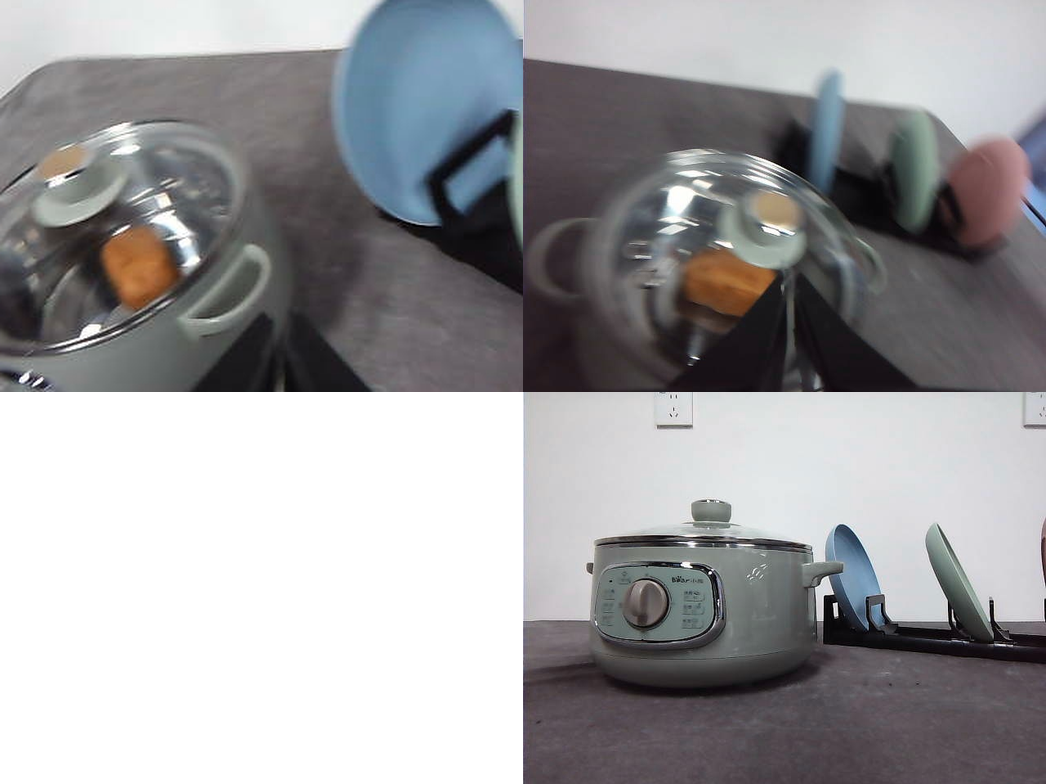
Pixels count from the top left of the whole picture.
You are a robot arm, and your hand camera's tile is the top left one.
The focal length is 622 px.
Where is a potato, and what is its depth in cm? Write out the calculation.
Position in the image: (137, 262)
Opposite edges: (111, 281), (168, 248)
Apparent size = √((168 − 111)² + (281 − 248)²) = 66 px
Actual size ≈ 5.0 cm
Distance from the camera = focal length × actual size / apparent size = 622 × 5.0 / 66 = 47.1 cm
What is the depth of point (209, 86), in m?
0.867
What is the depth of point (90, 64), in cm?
104.5
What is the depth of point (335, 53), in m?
0.830
